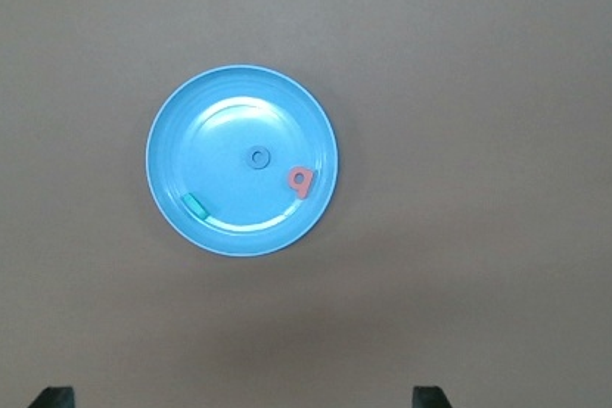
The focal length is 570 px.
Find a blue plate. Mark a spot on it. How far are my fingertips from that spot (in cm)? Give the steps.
Where the fingertips would meet: pixel (246, 398), depth ≈ 16.4 cm
Blue plate: pixel (242, 161), depth ≈ 60.3 cm
Ahead = object depth − fingertip depth = 60.3 − 16.4 = 43.9 cm
Right of the fingertips ≈ -3.1 cm
Down from the fingertips ≈ -8.5 cm
Straight-line distance = √(ahead² + right² + down²) = √(43.9² + (-3.1)² + (-8.5)²) = 44.8 cm
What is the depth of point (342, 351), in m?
0.626
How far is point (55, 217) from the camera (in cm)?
61.9
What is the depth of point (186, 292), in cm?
62.5
